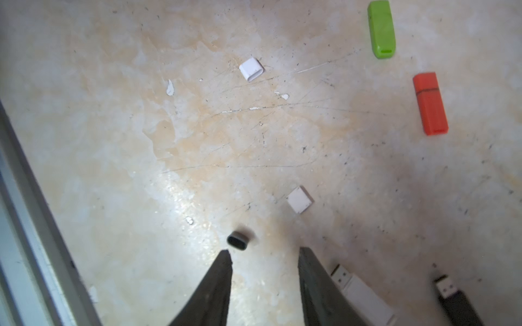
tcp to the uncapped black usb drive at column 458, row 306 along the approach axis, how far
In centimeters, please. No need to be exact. About 2 centimeters along the axis.
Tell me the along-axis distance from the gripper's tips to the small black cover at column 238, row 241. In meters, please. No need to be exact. The small black cover at column 238, row 241: 0.05 meters.
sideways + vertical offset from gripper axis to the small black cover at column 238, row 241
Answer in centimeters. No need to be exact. The sideways and vertical offset from the gripper's axis to the small black cover at column 238, row 241 is 2 centimeters to the left and 4 centimeters down.
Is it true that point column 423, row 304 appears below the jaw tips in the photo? Yes.
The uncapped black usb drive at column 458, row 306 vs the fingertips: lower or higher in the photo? The uncapped black usb drive at column 458, row 306 is lower in the photo.
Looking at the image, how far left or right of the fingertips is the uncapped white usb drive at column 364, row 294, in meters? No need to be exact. About 0.08 meters to the right, I think.
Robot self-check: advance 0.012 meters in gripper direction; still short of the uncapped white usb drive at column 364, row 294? Yes
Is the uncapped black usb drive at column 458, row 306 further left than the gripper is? No
